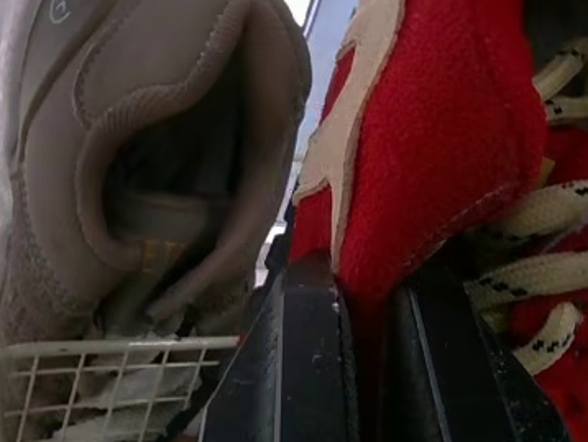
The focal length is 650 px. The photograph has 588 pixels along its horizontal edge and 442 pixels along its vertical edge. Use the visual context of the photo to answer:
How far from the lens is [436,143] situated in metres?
0.074

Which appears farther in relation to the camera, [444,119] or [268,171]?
[268,171]

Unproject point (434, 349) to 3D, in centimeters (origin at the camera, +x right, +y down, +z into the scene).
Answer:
(1.5, 1.4, 6.9)

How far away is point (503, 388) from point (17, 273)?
142 mm

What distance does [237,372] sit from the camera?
0.224 feet

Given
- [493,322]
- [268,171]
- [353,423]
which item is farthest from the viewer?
[268,171]

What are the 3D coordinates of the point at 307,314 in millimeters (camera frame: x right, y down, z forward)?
(2, 10, 72)

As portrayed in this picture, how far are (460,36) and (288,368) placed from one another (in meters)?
0.042

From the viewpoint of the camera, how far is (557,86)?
0.287 ft

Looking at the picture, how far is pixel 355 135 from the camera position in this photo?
0.081 metres

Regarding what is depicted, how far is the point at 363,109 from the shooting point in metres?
0.081

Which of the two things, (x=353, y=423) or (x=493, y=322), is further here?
(x=493, y=322)

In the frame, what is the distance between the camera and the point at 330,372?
2.56 inches

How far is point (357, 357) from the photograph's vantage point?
0.273 feet

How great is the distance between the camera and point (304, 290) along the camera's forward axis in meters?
0.077

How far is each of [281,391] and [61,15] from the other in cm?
12.7

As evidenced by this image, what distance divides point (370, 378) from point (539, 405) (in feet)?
0.075

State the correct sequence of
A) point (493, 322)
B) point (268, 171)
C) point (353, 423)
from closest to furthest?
1. point (353, 423)
2. point (493, 322)
3. point (268, 171)

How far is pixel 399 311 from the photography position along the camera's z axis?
3.02 inches

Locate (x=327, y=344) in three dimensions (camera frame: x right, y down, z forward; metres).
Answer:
(0.004, 0.013, 0.068)

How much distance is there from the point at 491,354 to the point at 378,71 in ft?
0.118

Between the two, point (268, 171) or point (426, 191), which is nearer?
point (426, 191)
